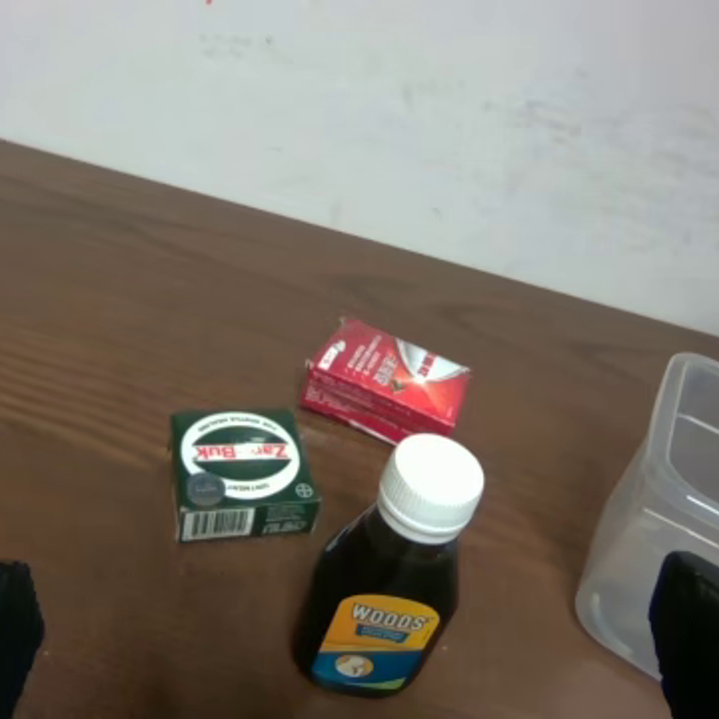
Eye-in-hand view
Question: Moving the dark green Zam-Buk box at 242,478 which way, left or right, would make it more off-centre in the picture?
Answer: Left

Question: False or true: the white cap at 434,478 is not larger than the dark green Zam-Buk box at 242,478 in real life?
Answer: True

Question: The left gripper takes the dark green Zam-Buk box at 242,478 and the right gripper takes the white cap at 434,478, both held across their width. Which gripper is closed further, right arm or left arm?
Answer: Right arm

